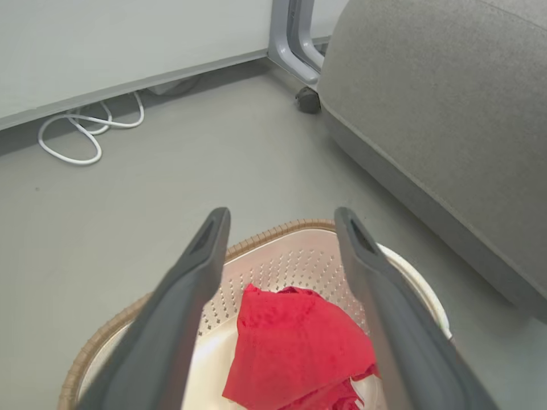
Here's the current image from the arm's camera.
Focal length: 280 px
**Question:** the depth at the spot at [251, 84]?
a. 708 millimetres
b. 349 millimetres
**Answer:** a

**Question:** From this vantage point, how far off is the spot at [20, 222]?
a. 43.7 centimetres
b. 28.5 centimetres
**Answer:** a

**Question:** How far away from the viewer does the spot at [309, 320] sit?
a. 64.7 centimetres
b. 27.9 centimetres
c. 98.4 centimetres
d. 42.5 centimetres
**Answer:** b

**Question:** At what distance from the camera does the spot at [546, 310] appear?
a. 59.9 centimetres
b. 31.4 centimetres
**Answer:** b

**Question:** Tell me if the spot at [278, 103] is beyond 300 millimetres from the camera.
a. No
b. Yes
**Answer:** b

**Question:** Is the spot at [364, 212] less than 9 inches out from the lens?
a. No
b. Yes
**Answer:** a

